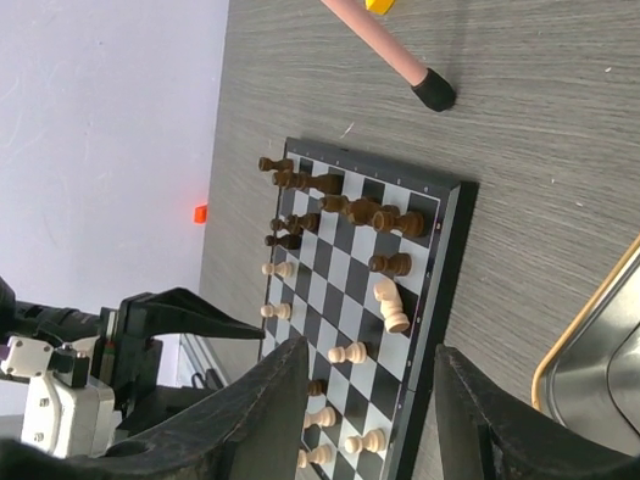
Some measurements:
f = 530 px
Question: Measure how far the board near (432, 292) is from the gripper's fingertips.
Answer: Right now, the board near (432, 292) is 0.196 m from the gripper tips.

